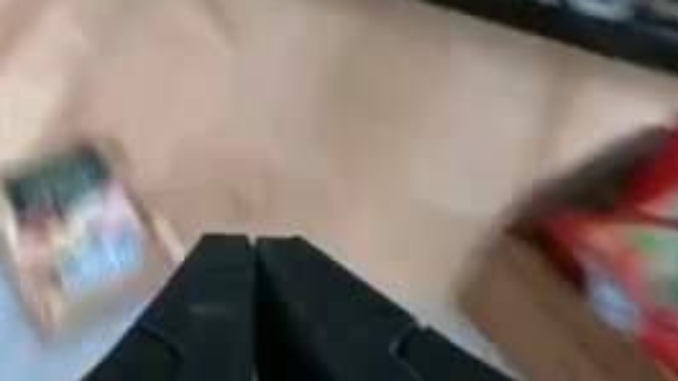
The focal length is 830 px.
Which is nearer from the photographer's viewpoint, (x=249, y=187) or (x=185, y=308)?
(x=185, y=308)

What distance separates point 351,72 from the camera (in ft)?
1.285

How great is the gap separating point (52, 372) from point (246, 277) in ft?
0.743

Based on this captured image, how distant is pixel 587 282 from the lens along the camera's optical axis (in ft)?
0.947

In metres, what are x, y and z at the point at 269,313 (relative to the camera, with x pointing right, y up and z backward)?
(-0.007, -0.013, -0.087)

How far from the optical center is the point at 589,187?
290 millimetres

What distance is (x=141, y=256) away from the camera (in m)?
0.314

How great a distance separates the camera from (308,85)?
38.3 cm

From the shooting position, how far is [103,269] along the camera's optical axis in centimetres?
30.7

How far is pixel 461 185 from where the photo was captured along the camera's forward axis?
0.367m

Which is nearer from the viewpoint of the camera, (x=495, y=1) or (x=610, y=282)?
(x=610, y=282)

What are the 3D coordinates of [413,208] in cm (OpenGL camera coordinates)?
(2.9, -0.7, -35.5)

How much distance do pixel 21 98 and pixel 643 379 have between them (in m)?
0.260

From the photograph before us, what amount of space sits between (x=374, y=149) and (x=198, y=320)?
0.296 meters

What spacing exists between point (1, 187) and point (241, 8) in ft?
0.499

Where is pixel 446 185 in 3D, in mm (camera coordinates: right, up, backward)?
(43, 3, -365)

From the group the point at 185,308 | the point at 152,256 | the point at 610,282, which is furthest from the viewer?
the point at 152,256

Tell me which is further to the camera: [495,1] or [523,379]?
[495,1]

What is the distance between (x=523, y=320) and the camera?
1.011 ft

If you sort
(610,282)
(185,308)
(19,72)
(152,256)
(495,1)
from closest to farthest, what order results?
1. (185,308)
2. (610,282)
3. (152,256)
4. (19,72)
5. (495,1)

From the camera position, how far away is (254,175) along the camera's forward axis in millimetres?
350

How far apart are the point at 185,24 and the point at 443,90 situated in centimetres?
12.6

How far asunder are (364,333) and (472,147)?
310 mm
